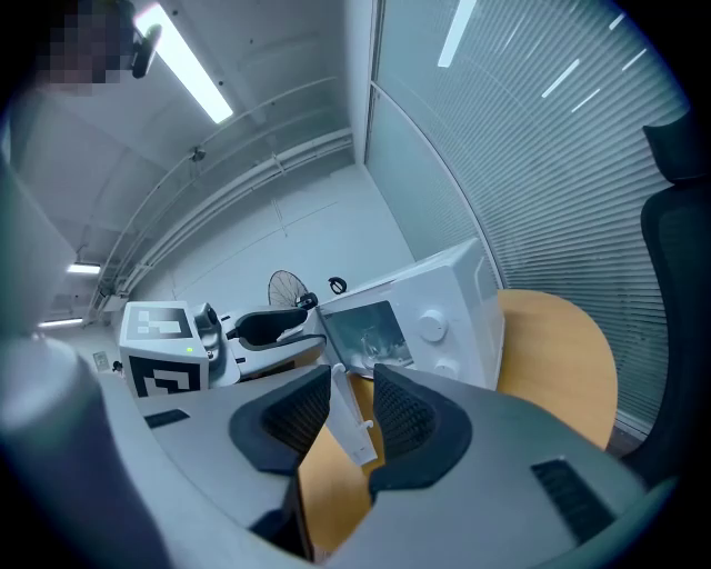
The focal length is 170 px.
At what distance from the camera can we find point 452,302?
17.7cm

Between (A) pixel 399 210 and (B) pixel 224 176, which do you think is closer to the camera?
(A) pixel 399 210

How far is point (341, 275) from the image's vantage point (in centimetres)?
208.0

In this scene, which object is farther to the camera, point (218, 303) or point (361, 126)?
point (218, 303)

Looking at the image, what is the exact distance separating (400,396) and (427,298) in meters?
0.148

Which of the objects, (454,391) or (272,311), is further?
(272,311)

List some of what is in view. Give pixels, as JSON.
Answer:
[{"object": "cup", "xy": [372, 337]}]

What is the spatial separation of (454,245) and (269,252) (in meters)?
2.168

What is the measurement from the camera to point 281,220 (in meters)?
2.185

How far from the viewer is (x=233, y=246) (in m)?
2.202

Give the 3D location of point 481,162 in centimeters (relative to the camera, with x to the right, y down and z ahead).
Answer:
(60.1, -54.1, 56.9)

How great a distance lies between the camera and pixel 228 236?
2.213 metres

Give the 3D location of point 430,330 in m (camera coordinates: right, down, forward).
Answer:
(0.097, 0.063, 0.192)

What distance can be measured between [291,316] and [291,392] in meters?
0.161

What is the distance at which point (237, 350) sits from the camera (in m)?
0.134

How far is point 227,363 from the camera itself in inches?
4.53

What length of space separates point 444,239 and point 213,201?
2630mm

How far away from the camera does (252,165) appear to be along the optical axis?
191.6 centimetres
